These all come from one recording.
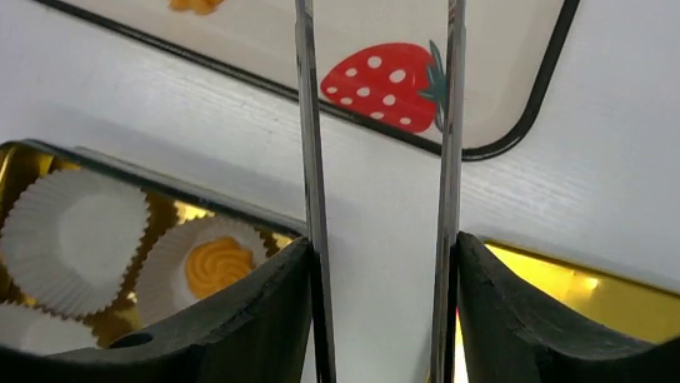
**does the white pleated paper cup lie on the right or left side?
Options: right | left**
left

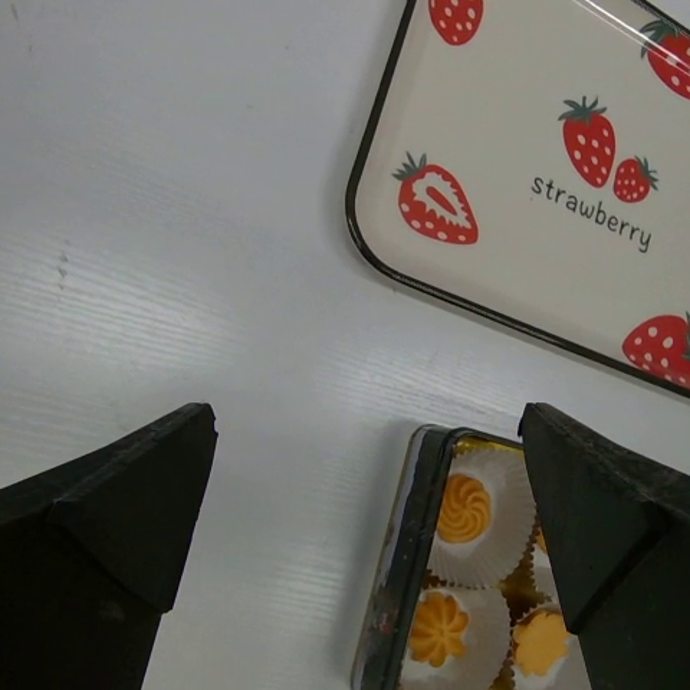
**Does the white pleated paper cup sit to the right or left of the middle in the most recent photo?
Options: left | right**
right

